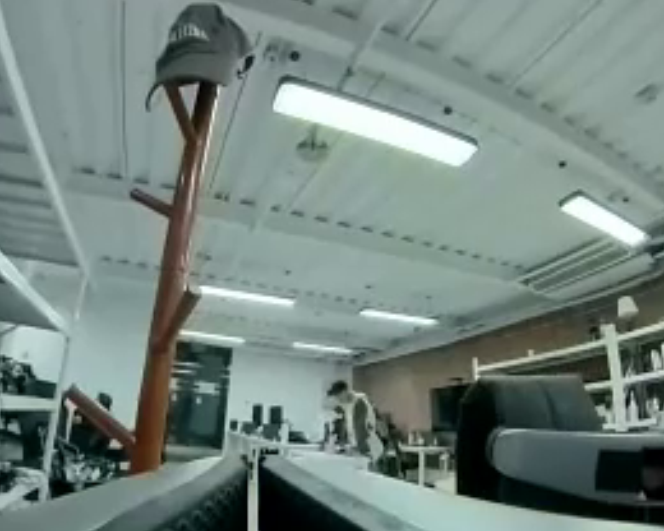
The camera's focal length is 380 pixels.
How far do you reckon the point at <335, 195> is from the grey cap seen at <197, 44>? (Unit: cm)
Estimated: 281.3 centimeters.
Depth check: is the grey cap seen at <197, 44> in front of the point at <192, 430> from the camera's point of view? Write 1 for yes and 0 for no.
1
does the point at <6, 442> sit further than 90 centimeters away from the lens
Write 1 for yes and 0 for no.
1
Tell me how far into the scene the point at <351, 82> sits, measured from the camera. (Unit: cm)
215.6 centimeters, roughly.
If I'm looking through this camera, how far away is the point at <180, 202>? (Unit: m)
I'd say 0.450 meters.
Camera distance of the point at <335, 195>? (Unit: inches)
Around 128.2 inches.
